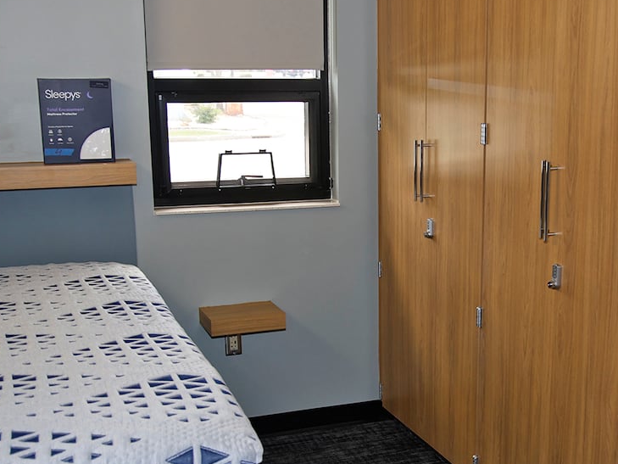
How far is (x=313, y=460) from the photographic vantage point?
3.85 m

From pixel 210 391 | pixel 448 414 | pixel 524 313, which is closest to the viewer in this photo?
pixel 210 391

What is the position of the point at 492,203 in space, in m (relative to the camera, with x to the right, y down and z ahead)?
(0.66, -0.10, 3.16)

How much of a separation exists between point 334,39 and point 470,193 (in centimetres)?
121

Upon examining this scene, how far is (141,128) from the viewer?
154 inches

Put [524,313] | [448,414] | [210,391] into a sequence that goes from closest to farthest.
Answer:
[210,391] < [524,313] < [448,414]

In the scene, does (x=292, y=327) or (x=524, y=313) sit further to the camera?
(x=292, y=327)

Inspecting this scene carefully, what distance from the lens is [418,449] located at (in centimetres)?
390

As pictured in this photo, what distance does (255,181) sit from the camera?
4.19 m

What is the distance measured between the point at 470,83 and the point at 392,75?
76cm

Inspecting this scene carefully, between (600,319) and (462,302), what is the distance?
0.93m

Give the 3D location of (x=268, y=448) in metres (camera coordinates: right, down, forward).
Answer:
(-0.18, 0.98, 4.02)

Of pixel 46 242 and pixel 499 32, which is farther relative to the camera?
pixel 46 242

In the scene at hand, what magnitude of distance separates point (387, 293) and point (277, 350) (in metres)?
0.58

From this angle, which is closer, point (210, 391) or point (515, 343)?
point (210, 391)

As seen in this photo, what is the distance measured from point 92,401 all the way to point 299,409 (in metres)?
2.35

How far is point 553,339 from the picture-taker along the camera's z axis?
2807mm

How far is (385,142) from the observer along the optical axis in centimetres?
410

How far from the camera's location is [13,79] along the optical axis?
12.3 feet

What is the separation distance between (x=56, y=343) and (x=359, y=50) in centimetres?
223

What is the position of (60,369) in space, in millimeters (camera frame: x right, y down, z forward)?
(-594, 335, 2222)

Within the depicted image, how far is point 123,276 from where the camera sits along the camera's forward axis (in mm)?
3428

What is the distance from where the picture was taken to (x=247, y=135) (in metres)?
4.17
